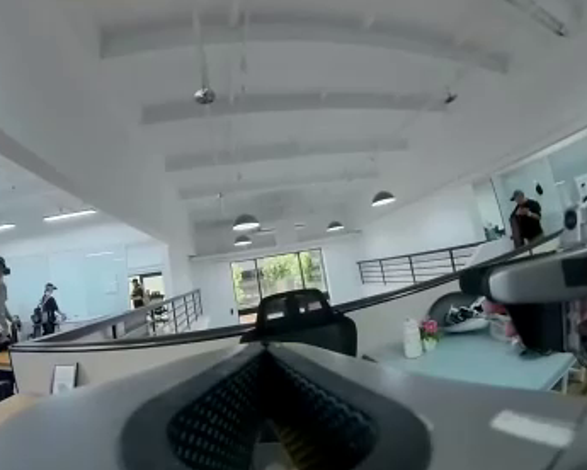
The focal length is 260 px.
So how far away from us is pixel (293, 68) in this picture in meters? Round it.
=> 3.1
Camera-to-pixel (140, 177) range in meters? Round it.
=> 3.3
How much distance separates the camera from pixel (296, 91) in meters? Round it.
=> 3.6
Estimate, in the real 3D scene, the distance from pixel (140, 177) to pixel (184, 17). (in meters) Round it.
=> 2.3
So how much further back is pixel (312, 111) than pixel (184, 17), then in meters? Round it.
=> 2.2
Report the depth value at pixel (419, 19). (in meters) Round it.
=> 2.4
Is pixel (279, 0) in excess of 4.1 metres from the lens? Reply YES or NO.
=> NO
